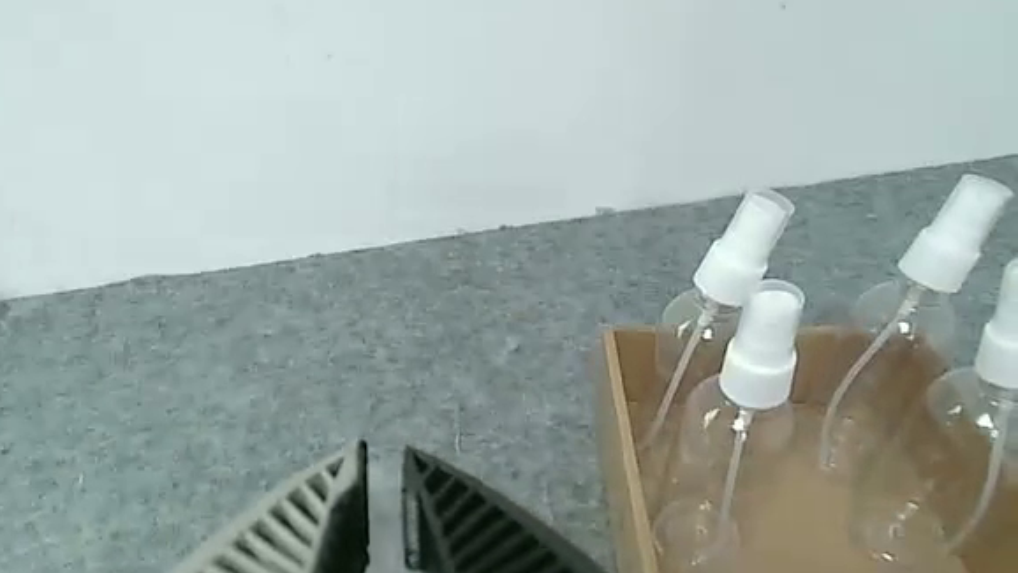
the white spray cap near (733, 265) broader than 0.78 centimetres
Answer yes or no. Yes
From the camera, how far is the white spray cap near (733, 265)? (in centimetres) The white spray cap near (733, 265) lies at roughly 29.8 centimetres from the camera.
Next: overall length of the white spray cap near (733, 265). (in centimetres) The object referred to as the white spray cap near (733, 265) is roughly 4.5 centimetres long.
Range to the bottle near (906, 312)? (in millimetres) The camera sees the bottle near (906, 312) at a depth of 322 millimetres.
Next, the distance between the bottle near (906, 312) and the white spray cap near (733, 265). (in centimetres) A string stretched from the bottle near (906, 312) to the white spray cap near (733, 265) would measure 8.3 centimetres.
